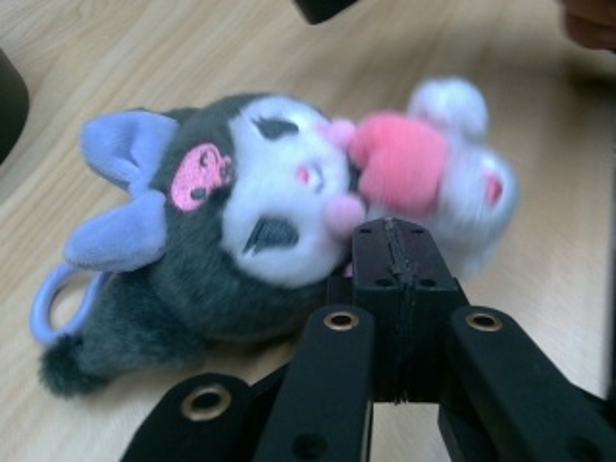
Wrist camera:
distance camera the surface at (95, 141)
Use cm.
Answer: 12 centimeters
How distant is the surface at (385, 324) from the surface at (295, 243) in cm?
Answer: 3 centimeters
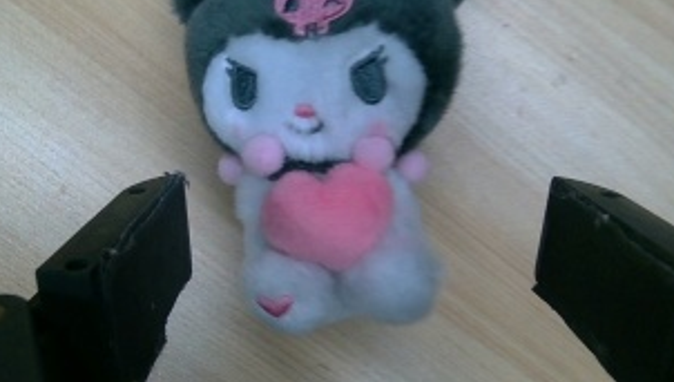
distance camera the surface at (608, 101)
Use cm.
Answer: 17 centimeters
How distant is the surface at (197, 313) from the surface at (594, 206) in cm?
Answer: 12 centimeters
